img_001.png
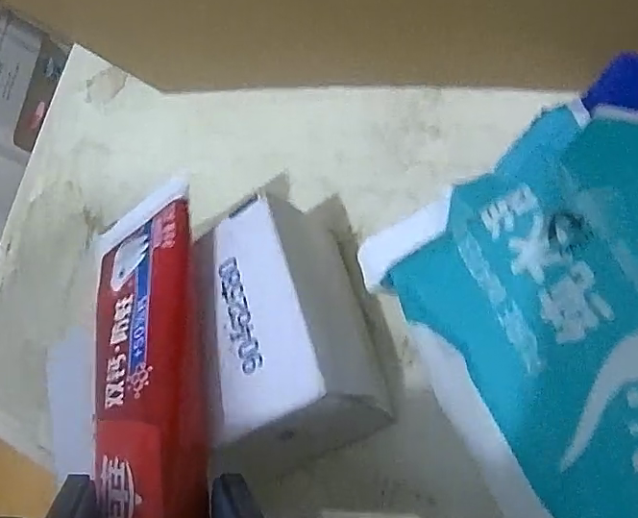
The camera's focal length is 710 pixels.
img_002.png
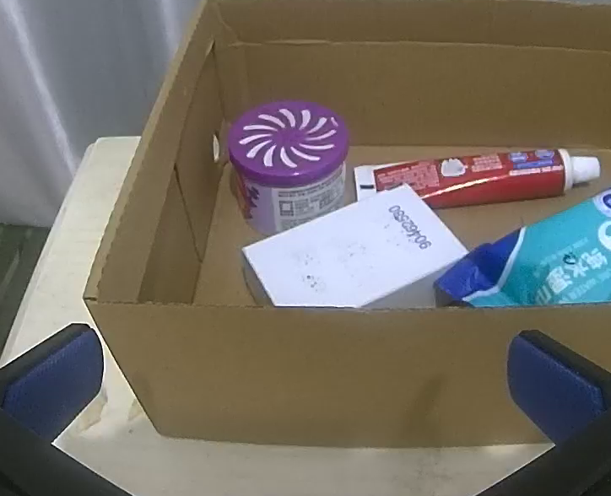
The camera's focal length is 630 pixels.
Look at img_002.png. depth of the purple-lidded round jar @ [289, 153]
approximately 316 millimeters

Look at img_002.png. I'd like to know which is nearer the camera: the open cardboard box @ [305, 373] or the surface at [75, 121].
the open cardboard box @ [305, 373]

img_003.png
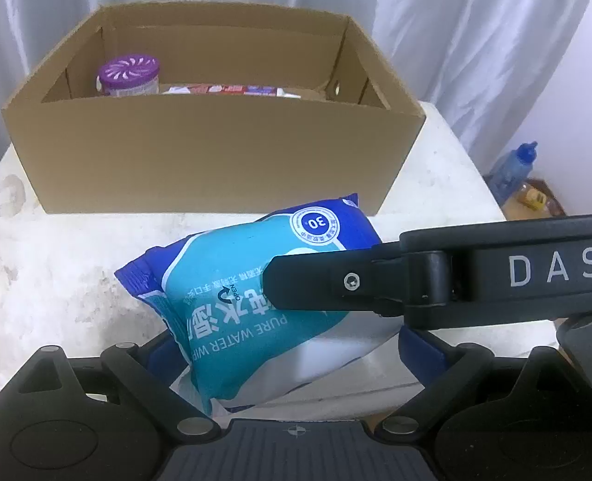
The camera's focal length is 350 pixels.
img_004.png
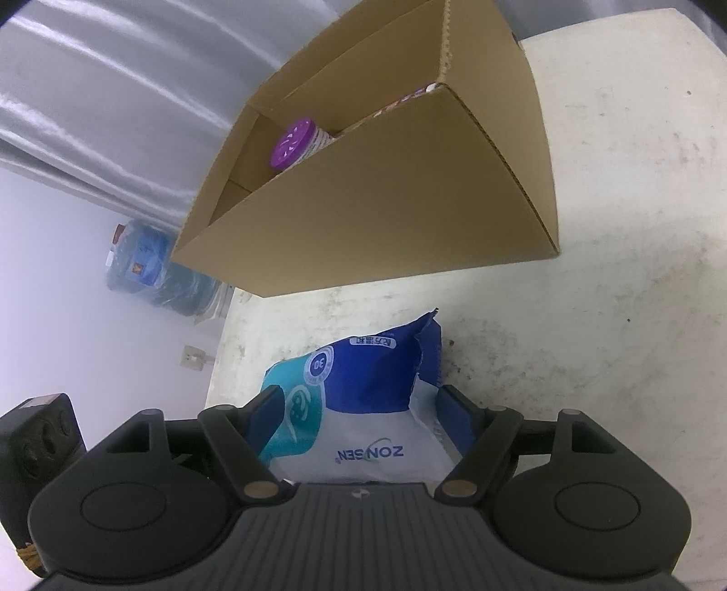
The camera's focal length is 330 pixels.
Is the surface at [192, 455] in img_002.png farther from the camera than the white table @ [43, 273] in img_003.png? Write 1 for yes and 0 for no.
1

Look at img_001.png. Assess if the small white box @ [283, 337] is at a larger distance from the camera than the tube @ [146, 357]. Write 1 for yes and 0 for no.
1

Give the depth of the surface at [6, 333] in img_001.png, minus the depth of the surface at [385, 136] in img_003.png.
77 millimeters

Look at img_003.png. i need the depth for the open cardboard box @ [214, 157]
approximately 219 millimeters

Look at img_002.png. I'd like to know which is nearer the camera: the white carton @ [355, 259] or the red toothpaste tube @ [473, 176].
the white carton

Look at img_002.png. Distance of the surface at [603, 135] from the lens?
approximately 365 millimeters

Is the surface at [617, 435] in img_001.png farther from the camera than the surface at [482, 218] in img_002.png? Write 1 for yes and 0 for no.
0

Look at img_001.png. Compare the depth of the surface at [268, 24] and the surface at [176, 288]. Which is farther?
the surface at [268, 24]

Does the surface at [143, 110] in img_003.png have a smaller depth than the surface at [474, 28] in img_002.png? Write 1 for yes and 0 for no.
1

